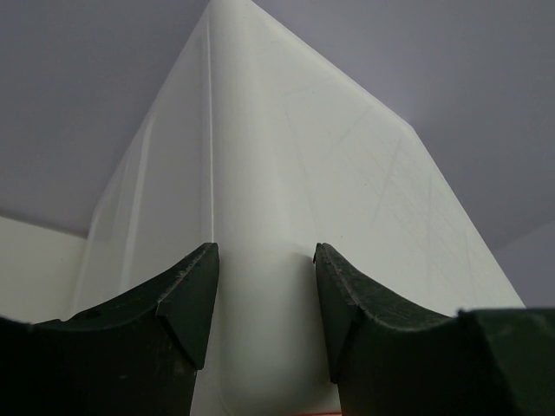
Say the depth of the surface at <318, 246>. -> approximately 13.8 cm
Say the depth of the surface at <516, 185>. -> approximately 62.8 cm
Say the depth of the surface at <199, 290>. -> approximately 11.3 cm
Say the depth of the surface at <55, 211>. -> approximately 53.3 cm
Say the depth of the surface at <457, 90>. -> approximately 45.6 cm
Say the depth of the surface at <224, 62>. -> approximately 24.3 cm
